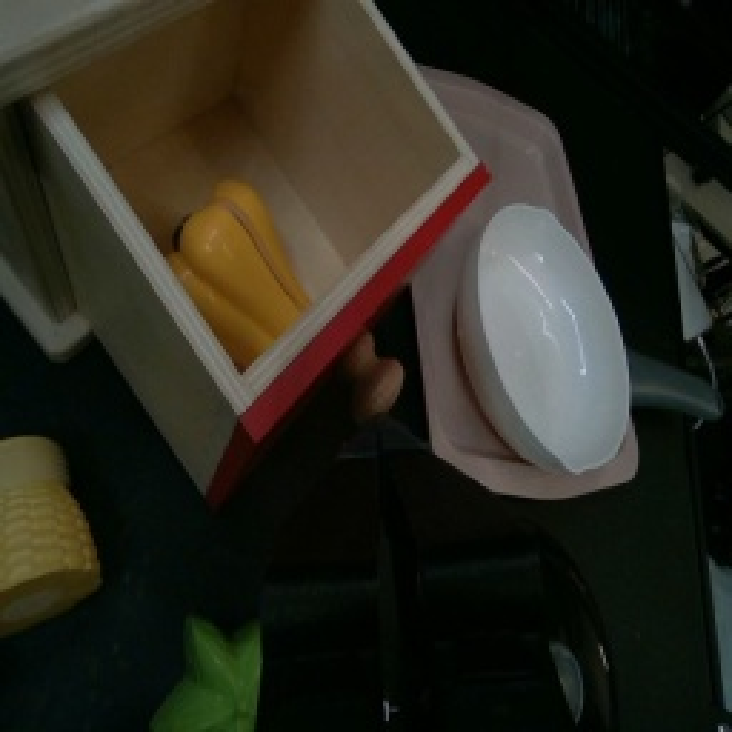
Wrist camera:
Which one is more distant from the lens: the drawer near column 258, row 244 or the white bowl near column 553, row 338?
The white bowl
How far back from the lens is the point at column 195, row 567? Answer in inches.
7.1 in
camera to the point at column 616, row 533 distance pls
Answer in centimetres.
28.2 cm
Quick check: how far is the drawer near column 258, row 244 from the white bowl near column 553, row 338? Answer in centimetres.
19.9 cm
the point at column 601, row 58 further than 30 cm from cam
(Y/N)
Y
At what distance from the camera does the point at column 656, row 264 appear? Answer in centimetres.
38.3 cm
